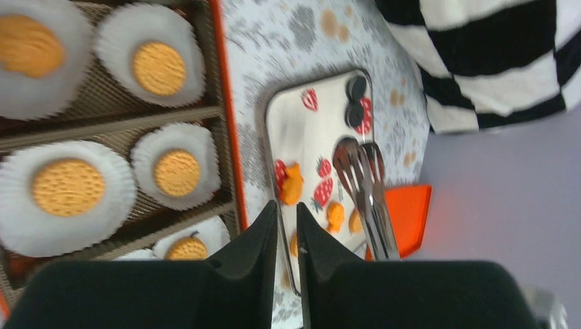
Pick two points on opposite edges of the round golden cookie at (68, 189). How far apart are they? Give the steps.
Real size ≈ 4.7 cm
Opposite edges: (68, 159), (68, 216)
Size in pixels = 216 - 159 = 57 px
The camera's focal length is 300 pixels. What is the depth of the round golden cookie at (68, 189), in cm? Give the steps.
Distance from the camera = focal length * real size / size in pixels = 300 * 4.7 / 57 = 24.7 cm
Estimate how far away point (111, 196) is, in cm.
26.4
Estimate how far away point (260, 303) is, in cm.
7.0
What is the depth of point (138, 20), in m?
0.256
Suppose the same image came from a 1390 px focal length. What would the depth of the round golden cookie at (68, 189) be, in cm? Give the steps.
Distance from the camera = focal length * real size / size in pixels = 1390 * 4.7 / 57 = 114.6 cm
